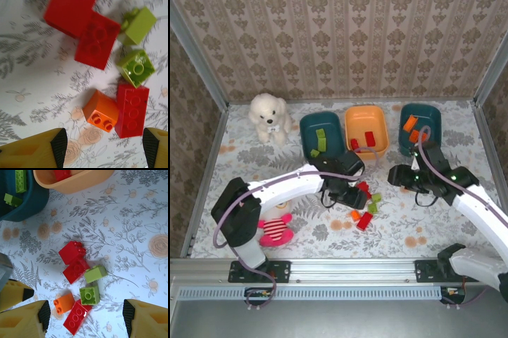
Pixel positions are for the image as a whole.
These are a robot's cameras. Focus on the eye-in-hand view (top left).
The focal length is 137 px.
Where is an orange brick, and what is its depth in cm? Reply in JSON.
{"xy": [100, 111], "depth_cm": 14.3}
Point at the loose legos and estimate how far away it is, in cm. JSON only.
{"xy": [136, 66], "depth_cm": 15.4}
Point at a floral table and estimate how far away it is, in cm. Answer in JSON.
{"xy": [27, 80], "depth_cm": 14.2}
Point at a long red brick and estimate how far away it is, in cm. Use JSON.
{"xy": [131, 109], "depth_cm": 16.1}
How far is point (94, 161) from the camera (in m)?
0.193
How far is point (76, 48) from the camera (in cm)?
14.8
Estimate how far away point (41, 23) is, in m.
0.133
